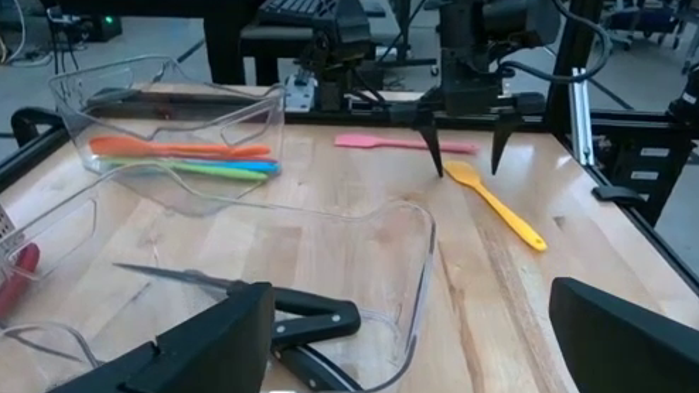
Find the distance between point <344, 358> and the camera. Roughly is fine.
33 cm
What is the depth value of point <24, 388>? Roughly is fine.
31 cm
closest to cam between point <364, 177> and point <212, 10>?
Point <364, 177>
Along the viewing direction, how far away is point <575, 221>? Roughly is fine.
50 cm
